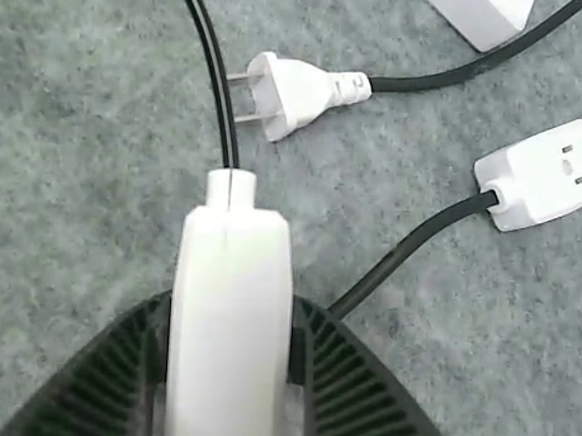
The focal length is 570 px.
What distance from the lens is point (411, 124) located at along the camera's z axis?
0.666 feet

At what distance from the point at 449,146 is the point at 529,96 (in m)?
0.058

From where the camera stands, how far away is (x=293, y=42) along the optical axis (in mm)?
184

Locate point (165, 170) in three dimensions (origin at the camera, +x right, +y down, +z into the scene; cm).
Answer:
(-3.3, -1.3, 15.1)

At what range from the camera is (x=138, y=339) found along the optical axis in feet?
0.355

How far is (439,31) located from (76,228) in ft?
0.519

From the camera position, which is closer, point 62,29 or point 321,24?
point 62,29

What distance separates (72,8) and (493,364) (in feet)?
0.553

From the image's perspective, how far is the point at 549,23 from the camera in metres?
0.250

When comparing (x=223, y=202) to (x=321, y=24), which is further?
(x=321, y=24)

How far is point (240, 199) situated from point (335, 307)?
0.055 m

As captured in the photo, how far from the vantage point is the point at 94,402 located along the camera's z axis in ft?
0.299

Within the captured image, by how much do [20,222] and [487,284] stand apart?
0.151 metres

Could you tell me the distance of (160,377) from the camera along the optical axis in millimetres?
113

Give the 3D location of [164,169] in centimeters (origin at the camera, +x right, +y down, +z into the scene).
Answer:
(-3.4, -1.3, 15.0)

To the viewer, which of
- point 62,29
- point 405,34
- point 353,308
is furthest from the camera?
point 405,34

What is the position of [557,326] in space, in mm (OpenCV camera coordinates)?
(98, 40, 216)

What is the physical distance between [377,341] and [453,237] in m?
0.051

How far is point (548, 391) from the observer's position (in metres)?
0.204

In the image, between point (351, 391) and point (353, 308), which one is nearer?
point (351, 391)

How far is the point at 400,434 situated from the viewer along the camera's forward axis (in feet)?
0.291

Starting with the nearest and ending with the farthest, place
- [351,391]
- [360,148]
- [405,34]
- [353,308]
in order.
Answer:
[351,391], [353,308], [360,148], [405,34]

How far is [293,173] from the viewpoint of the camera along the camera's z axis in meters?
0.171
